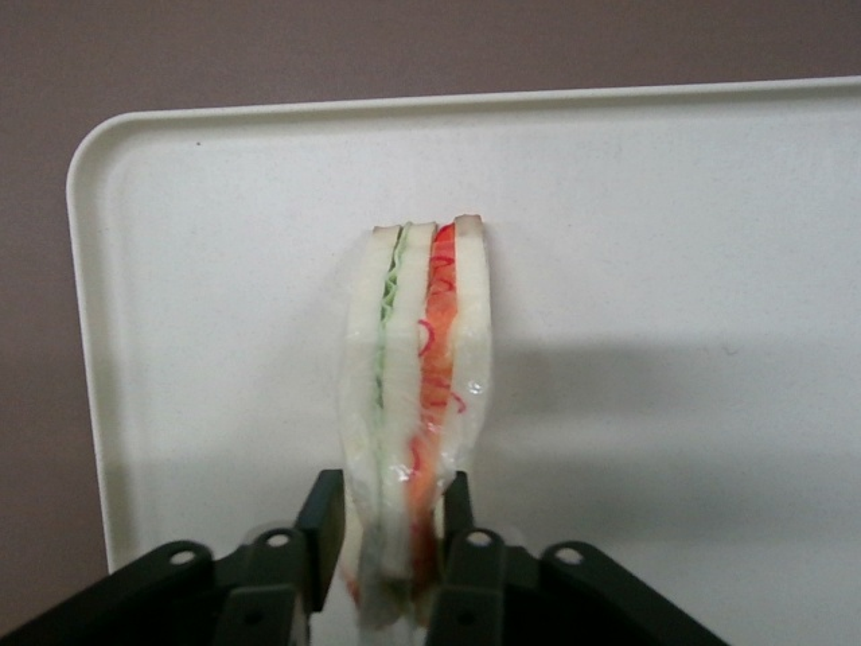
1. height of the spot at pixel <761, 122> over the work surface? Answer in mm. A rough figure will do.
0 millimetres
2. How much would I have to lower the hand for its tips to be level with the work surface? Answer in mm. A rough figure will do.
69 millimetres
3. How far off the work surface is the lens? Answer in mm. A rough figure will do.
225 millimetres
